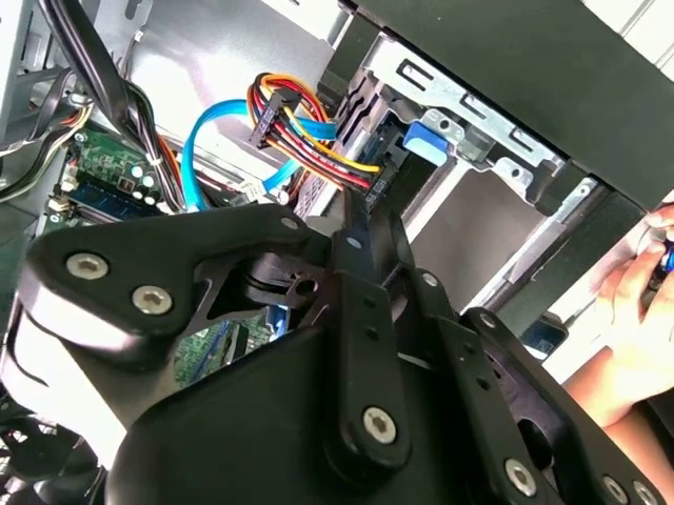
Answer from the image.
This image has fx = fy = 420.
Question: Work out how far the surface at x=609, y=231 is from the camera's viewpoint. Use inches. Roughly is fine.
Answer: Roughly 6 in.

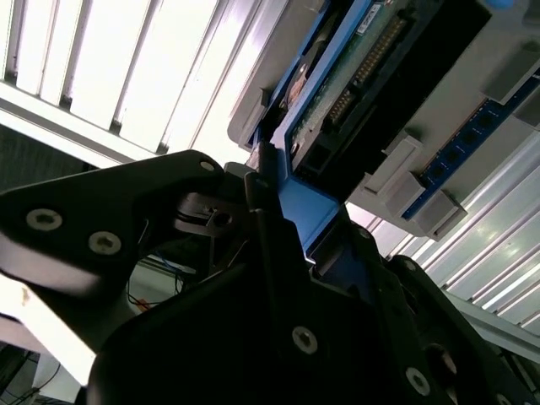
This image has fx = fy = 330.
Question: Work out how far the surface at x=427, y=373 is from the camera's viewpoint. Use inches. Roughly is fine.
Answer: Roughly 3 in.

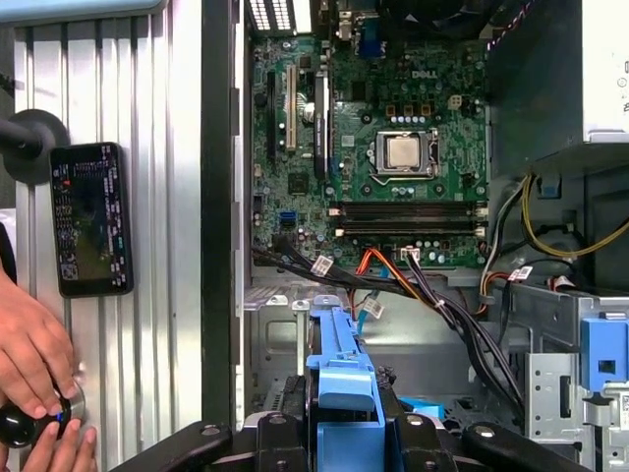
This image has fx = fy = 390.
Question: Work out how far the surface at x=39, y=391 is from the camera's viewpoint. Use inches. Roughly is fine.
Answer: Roughly 15 in.

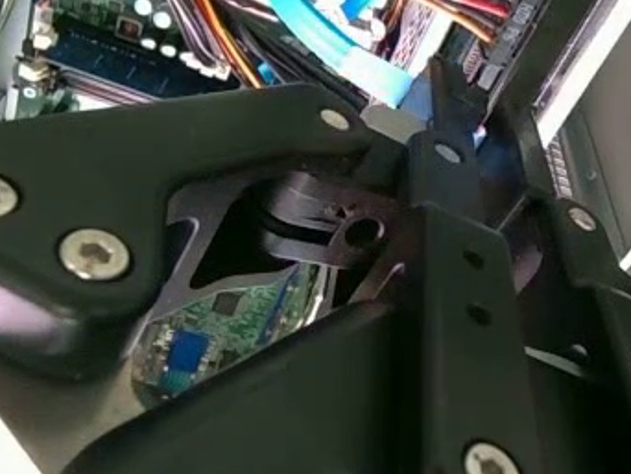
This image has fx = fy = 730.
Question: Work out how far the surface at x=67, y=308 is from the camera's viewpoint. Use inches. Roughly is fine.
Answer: Roughly 3 in.

